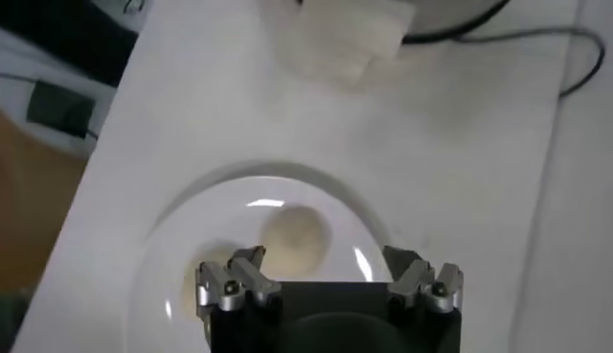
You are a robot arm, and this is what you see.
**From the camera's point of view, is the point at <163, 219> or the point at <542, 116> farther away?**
point at <542, 116>

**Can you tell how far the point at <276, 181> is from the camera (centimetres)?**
35.9

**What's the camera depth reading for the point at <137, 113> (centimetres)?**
37.8

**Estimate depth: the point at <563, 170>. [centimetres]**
42.0

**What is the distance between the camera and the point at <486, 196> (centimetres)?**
40.8

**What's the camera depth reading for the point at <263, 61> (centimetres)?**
39.8

